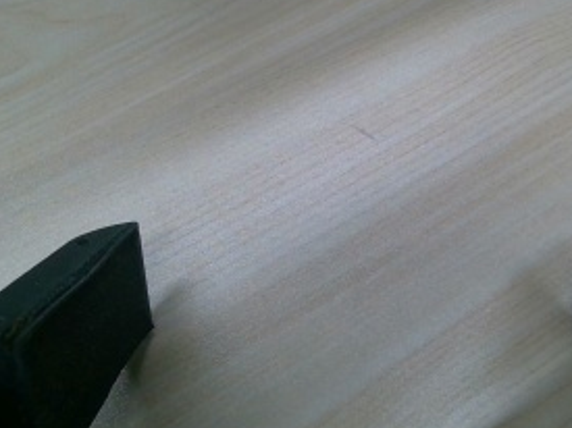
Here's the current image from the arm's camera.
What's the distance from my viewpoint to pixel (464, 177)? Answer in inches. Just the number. 5.6
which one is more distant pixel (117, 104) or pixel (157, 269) pixel (117, 104)
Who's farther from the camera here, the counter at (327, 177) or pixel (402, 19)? pixel (402, 19)
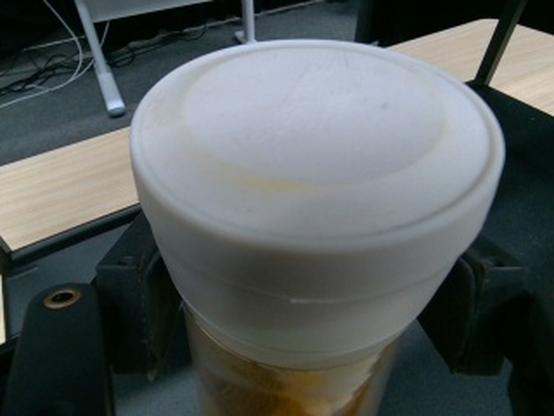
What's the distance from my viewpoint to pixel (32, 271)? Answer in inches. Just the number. 8.7
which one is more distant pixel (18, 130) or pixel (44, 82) pixel (44, 82)
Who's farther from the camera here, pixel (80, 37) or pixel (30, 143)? pixel (80, 37)
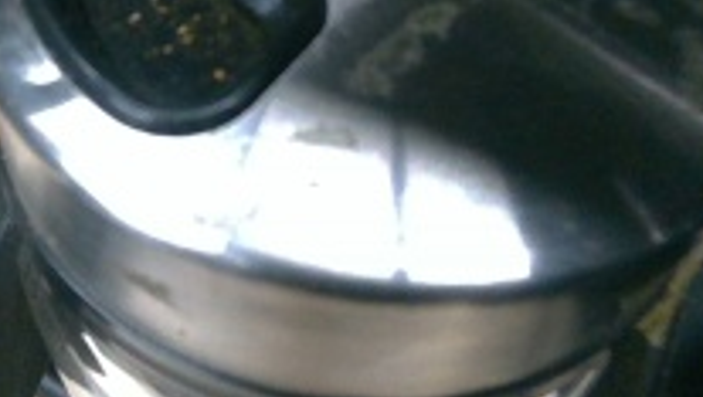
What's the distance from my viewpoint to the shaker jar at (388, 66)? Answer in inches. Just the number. 2.1
